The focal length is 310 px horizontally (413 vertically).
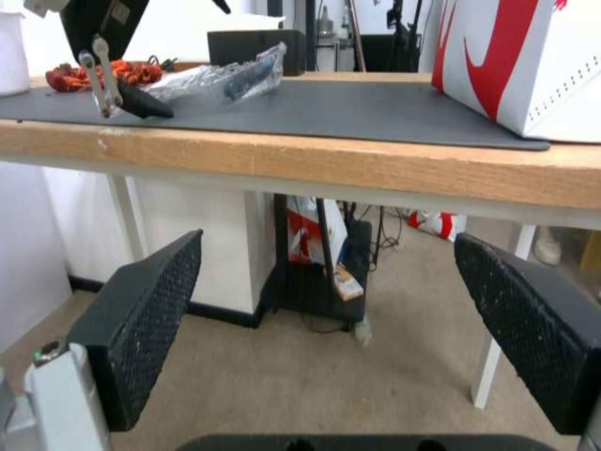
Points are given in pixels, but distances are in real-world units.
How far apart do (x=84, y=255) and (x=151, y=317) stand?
158.8 centimetres

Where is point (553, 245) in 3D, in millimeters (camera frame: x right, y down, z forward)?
(1271, 59, 1504)

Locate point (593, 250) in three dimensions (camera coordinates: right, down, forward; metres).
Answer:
(1.421, 0.076, 1.456)

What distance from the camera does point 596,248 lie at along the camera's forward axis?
57.10 inches

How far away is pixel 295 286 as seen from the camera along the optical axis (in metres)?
1.30

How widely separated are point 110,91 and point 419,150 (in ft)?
0.85

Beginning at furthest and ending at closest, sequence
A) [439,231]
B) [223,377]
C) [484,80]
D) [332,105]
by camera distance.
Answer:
[439,231]
[223,377]
[332,105]
[484,80]

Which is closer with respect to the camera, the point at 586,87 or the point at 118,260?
the point at 586,87

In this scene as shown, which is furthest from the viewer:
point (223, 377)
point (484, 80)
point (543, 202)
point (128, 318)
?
point (223, 377)

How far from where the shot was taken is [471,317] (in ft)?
4.08

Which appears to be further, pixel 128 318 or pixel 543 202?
pixel 543 202

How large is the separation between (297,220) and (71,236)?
101.4 cm

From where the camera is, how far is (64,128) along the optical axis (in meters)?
0.30

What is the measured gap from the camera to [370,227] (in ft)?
5.49

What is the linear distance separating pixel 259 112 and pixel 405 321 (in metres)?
1.10

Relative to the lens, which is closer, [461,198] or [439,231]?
[461,198]

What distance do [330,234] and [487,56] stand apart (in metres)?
0.96

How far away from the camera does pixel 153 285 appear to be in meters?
0.08

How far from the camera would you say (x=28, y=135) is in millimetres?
308

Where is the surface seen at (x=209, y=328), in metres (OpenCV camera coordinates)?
(-0.371, 0.304, 1.237)

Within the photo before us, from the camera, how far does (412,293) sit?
1.36 m

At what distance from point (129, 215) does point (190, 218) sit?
21.0 centimetres

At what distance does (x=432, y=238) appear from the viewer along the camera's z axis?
1.72m
